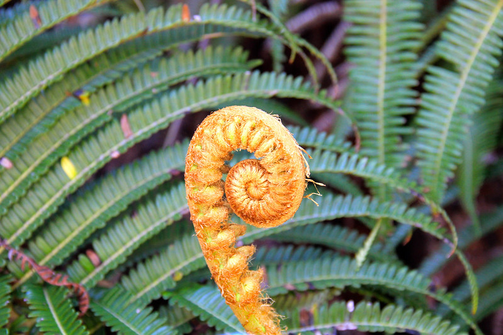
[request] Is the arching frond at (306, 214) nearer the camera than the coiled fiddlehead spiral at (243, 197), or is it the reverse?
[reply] That's the coiled fiddlehead spiral.
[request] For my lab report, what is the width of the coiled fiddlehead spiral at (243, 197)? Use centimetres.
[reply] I'd put it at 5.7 cm.
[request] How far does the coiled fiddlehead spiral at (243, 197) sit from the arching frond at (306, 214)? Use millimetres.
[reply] Roughly 97 mm.
